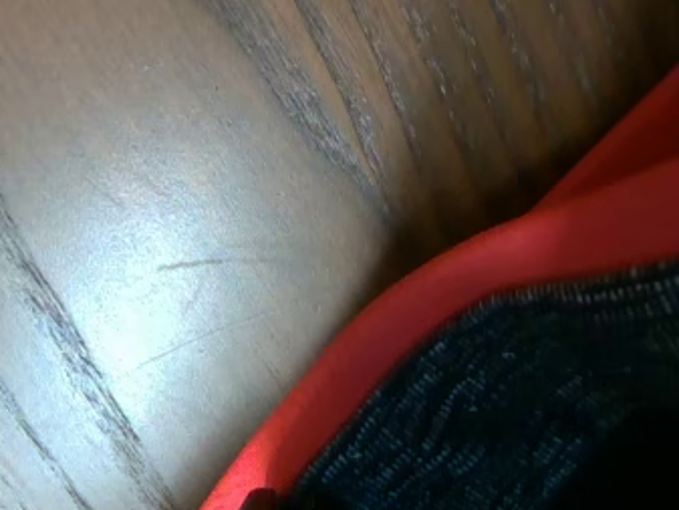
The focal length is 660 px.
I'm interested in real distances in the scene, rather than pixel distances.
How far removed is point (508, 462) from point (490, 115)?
0.06 metres

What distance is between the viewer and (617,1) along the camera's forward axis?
10.4 cm

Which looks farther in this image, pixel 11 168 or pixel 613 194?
pixel 11 168

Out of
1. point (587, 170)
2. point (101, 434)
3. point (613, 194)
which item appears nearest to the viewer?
point (613, 194)

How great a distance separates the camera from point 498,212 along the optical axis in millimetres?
113

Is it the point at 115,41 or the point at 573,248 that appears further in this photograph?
the point at 115,41

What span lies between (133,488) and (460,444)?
0.227 ft

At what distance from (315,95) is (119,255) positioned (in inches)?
1.79

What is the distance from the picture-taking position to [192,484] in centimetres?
12.9

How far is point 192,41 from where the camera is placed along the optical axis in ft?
0.36

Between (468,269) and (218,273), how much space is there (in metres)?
0.05

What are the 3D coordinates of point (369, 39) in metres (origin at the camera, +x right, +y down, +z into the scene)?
(0.005, -0.034, 0.107)

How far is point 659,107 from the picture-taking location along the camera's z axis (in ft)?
0.33

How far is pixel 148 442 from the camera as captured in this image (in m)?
0.13

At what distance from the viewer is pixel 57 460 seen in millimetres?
130

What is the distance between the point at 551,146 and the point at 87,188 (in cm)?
8.0

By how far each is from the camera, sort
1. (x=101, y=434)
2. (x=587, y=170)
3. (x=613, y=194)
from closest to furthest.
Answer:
(x=613, y=194), (x=587, y=170), (x=101, y=434)

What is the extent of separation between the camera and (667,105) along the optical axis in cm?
10.1

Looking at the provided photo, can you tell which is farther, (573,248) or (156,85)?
(156,85)

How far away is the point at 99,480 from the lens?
0.13 m

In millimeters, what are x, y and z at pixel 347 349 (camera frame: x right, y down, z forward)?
(1, 15, 106)

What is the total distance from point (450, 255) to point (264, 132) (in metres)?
0.04

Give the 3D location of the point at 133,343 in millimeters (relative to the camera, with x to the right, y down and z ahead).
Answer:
(-39, 17, 122)
